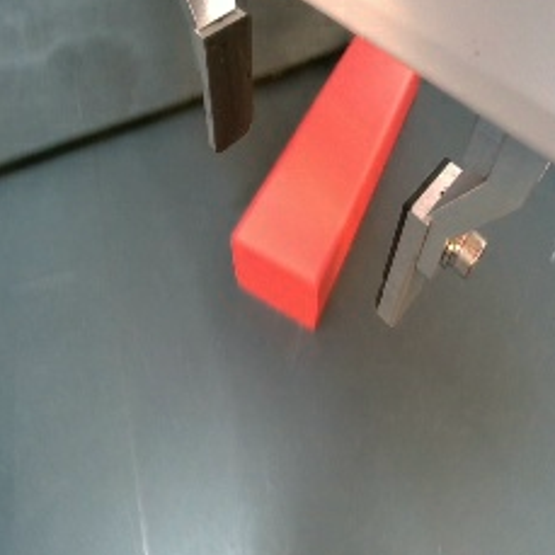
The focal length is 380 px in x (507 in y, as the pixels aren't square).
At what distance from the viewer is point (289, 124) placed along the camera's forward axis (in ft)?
0.750

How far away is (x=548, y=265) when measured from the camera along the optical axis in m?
0.177

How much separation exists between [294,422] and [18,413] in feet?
0.369

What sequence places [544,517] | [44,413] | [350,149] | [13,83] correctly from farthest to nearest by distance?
[13,83]
[350,149]
[44,413]
[544,517]

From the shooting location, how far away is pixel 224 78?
0.444 feet

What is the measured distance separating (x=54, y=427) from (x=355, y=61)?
0.652ft

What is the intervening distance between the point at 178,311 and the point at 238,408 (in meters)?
0.046

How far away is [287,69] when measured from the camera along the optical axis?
24.4 cm

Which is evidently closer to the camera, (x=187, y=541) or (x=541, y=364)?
(x=187, y=541)

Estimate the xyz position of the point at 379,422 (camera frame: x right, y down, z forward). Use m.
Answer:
(0.040, 0.042, 0.147)

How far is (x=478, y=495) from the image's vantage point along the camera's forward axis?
134 millimetres

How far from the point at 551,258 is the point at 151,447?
7.51 inches

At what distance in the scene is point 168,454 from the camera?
144 millimetres

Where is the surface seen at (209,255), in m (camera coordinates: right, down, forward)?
(-0.033, -0.008, 0.186)

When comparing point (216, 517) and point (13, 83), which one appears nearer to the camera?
point (216, 517)

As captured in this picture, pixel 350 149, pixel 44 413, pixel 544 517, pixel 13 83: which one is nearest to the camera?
pixel 544 517

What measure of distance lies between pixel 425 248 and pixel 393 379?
5.8 cm

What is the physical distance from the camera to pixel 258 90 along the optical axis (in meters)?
0.245

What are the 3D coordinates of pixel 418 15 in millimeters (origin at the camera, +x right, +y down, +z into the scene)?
(25, -35, 68)

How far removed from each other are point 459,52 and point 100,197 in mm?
191

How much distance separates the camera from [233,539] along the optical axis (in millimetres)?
130

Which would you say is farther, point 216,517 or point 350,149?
point 350,149

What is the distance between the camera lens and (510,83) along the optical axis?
0.062 m
